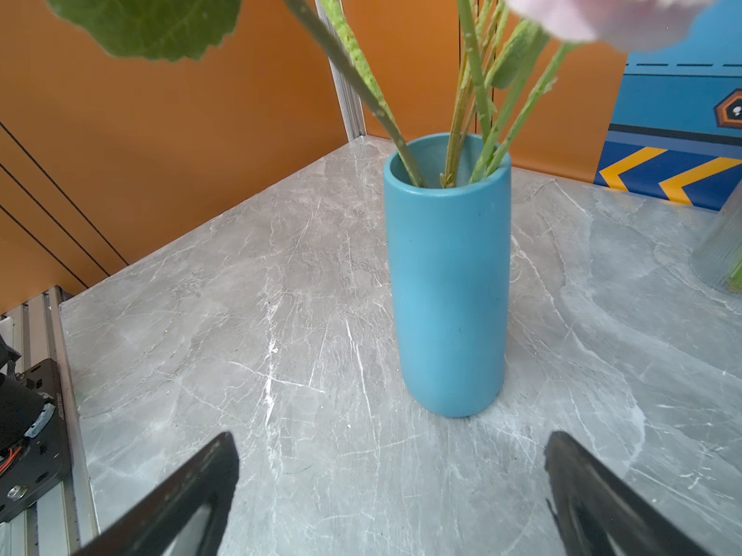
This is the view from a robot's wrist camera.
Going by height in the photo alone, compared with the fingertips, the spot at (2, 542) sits lower.
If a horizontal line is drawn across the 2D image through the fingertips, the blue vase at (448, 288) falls above it.
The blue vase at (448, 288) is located 4 inches from the end effector's fingertips.
